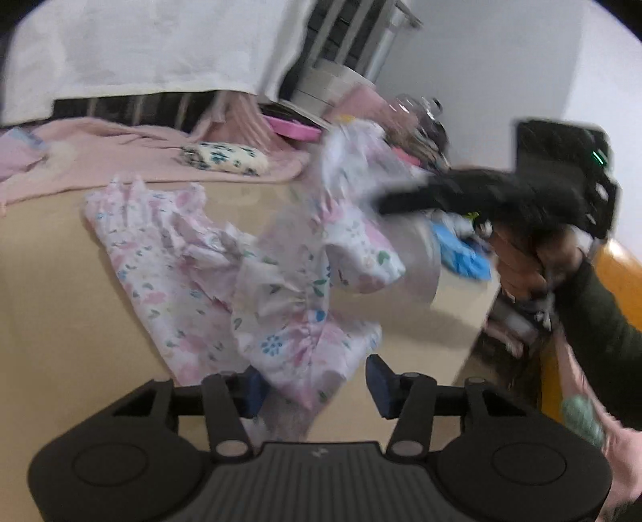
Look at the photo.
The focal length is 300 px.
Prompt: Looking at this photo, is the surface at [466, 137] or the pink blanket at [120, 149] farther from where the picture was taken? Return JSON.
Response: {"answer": "surface at [466, 137]"}

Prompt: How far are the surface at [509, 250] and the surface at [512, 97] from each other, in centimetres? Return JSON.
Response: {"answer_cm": 110.7}

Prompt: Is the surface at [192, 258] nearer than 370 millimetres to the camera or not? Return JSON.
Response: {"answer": true}

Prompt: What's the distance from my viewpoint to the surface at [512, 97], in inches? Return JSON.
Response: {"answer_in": 31.4}

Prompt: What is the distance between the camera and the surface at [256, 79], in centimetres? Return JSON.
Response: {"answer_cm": 62.9}

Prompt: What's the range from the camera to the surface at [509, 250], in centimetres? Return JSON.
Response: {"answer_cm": 20.6}

